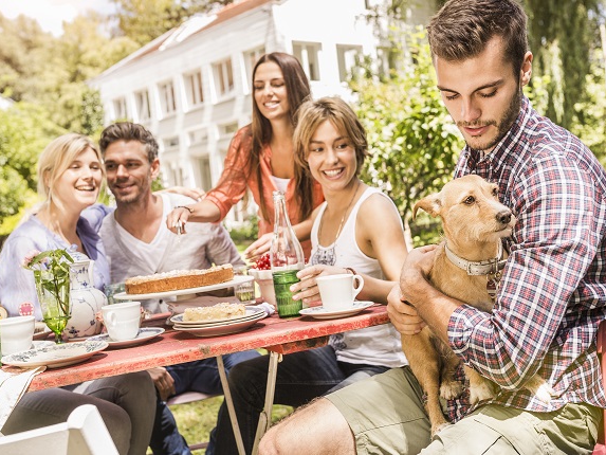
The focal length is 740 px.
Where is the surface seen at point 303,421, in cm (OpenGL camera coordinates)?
(0, -52, -198)

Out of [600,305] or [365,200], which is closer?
[600,305]

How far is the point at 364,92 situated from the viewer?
661 cm

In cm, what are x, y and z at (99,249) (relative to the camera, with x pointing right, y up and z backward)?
(-90, -10, -328)

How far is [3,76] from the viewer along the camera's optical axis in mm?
24090

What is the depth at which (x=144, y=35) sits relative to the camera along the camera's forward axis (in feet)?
51.2

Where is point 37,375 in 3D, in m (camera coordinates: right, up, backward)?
(-0.64, -0.36, -1.79)

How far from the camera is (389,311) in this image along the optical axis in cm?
204

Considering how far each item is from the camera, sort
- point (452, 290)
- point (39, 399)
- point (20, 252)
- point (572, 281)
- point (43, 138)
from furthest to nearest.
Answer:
point (43, 138) → point (20, 252) → point (39, 399) → point (452, 290) → point (572, 281)

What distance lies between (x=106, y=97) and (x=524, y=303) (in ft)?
55.1

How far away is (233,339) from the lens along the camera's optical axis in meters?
1.96

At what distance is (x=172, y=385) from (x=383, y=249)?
3.75ft

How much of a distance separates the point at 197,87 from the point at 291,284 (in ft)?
31.6

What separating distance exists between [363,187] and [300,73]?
3.75 ft

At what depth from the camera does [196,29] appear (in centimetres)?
1084

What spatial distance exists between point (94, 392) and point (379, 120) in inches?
152

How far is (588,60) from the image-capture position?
13593 millimetres

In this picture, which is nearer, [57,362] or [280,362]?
[57,362]

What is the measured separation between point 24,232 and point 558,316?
2.20 meters

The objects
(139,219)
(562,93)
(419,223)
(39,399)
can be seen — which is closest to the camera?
(39,399)

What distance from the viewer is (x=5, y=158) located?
19.3 m

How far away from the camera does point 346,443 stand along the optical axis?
76.7 inches

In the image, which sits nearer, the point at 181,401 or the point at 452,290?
the point at 452,290
